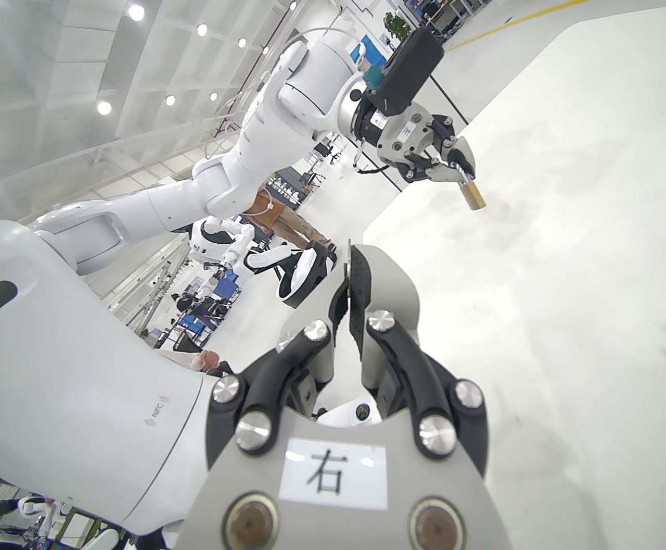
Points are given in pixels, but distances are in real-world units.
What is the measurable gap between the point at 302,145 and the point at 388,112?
0.19 m

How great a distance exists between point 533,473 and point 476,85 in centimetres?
379.1

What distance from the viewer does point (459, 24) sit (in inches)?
186.83

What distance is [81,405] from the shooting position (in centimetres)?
26.5

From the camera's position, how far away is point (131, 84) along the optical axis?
10.484ft

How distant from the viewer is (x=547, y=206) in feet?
0.83

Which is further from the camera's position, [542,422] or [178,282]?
[178,282]

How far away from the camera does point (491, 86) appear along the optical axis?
2438 mm

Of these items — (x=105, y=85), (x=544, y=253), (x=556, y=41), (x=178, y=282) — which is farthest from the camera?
(x=178, y=282)

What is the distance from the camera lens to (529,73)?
42.9cm

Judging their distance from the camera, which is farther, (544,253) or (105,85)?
(105,85)

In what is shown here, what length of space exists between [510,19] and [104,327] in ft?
17.27

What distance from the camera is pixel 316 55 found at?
304 mm

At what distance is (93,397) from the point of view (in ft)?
0.91

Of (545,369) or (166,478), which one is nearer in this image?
(545,369)

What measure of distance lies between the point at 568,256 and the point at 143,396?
0.52 meters

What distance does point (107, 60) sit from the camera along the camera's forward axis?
2.60 m

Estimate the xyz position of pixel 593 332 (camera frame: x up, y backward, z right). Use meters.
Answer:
(-0.047, -0.162, 0.181)

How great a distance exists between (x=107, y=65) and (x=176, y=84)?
5.095 feet

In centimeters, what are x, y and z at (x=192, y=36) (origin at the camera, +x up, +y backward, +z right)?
(367.7, -359.3, -231.9)

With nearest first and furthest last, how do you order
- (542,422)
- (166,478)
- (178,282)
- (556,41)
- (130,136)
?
(542,422)
(166,478)
(556,41)
(130,136)
(178,282)

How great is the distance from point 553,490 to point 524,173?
33.0cm

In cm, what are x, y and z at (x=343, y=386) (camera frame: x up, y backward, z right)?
(-84.5, -170.5, 5.6)
